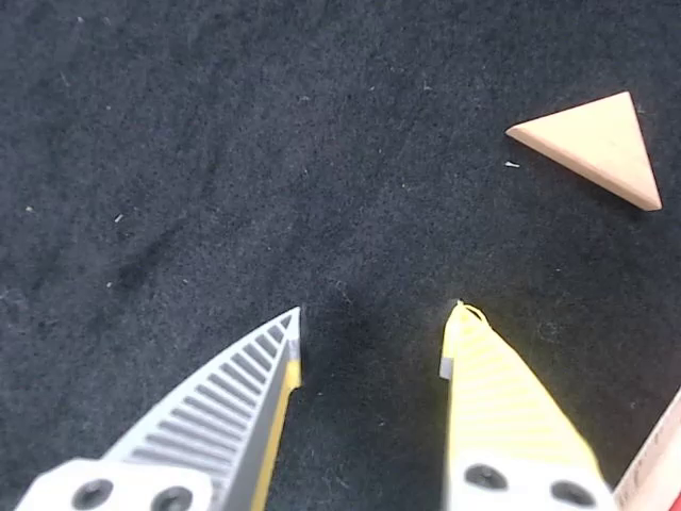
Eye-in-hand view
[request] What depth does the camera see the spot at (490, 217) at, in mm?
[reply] 143 mm.
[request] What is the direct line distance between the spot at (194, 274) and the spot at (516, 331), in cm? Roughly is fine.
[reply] About 10 cm apart.
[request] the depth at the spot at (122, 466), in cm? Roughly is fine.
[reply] Around 7 cm.
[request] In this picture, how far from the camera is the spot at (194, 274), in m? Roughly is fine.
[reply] 0.14 m, roughly.
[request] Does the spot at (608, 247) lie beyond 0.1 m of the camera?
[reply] Yes.
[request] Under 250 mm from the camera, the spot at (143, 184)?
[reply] Yes.
